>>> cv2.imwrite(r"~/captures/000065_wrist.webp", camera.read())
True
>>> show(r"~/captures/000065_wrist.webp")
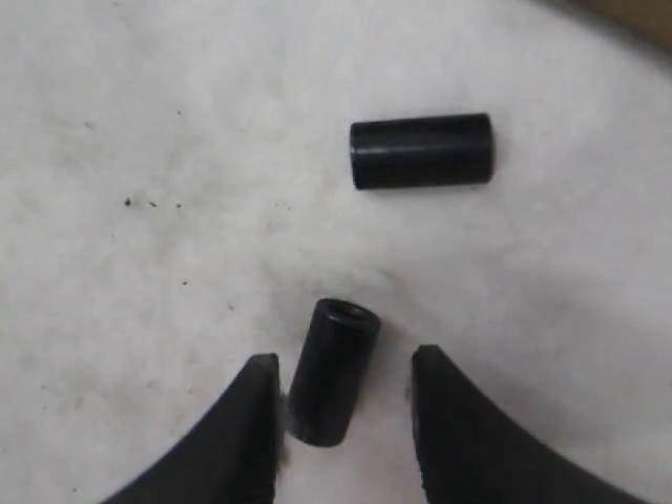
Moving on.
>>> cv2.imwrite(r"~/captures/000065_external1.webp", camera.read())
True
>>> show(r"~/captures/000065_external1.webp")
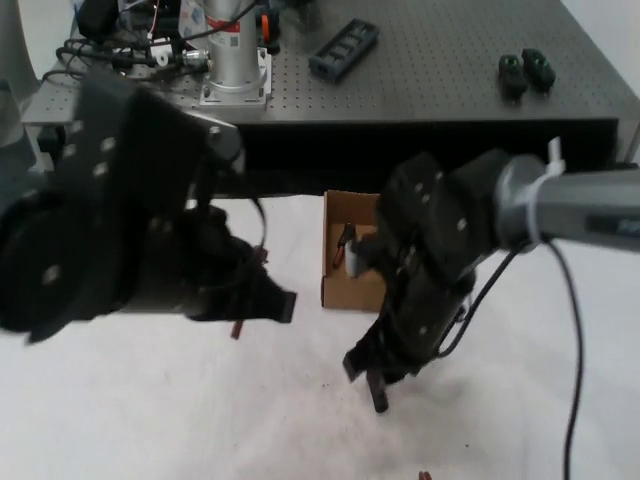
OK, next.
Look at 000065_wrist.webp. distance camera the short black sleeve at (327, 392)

127 mm

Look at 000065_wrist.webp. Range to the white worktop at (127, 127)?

135 mm

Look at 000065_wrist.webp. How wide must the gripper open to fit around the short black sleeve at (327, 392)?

17 mm

